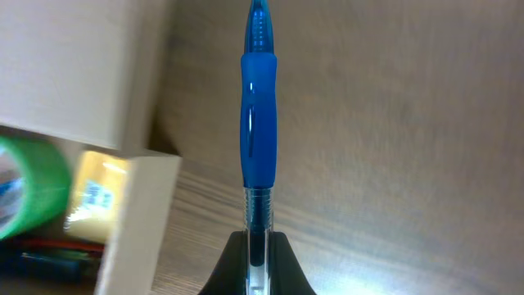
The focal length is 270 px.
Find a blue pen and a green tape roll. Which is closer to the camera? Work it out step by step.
Blue pen: at (259, 58), depth ~ 7.9 cm
Green tape roll: at (35, 174), depth ~ 21.0 cm
Compare the depths: 7.9 < 21.0
Closer to the camera: blue pen
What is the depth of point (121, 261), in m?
0.166
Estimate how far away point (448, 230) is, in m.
0.262
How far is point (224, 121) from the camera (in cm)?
26.1
